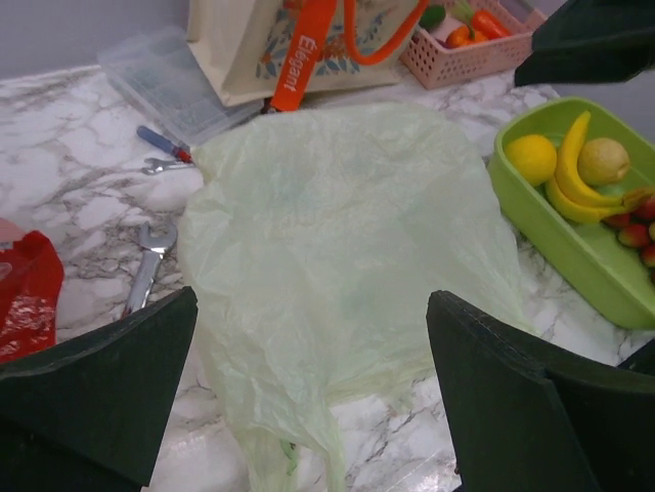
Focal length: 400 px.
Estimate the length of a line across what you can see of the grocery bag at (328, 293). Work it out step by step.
True span ≈ 33.2 cm
Endpoints: (198, 346), (504, 222)
Apparent span = √((504 − 198)² + (346 − 222)²) = 330 px
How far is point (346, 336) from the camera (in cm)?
42.0
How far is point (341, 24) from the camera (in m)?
0.54
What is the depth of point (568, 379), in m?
0.07
